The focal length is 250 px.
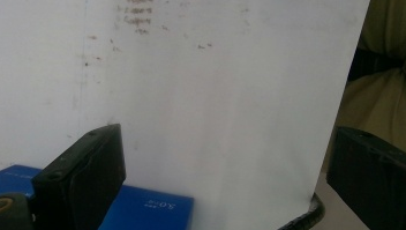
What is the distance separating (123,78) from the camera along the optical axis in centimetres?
29.3

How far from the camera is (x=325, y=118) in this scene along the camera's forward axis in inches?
11.05

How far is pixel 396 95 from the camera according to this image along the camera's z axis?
37.3 cm

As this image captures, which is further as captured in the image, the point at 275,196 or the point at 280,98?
the point at 275,196

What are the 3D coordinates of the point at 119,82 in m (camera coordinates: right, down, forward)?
(-0.099, -0.038, 0.295)

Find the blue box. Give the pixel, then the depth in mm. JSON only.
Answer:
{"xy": [147, 218], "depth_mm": 262}

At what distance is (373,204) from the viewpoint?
0.075m

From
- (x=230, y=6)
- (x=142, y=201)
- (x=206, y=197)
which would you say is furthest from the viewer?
(x=206, y=197)

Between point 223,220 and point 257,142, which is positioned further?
point 223,220

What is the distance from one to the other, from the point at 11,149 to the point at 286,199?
0.361m

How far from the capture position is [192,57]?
282mm

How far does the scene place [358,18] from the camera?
0.260 metres

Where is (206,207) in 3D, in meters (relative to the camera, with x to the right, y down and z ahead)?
(0.005, 0.116, 0.312)

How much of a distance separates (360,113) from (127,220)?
36.5 cm

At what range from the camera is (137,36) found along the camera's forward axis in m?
0.283

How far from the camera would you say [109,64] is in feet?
0.958

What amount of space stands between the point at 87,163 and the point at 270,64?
9.46 inches

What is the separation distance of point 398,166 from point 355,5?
252 millimetres
